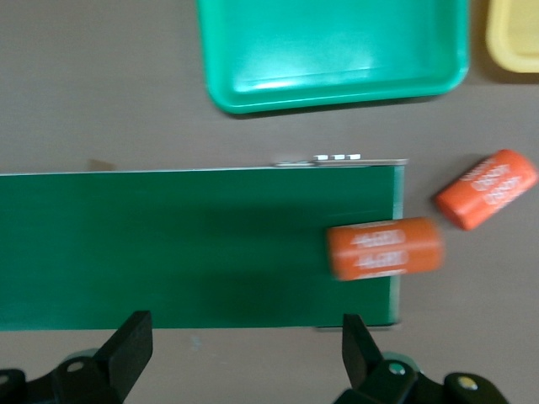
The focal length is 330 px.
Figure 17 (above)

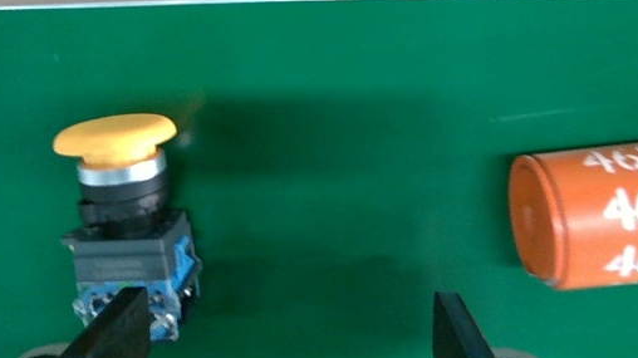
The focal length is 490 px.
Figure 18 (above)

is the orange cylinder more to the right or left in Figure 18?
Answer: right
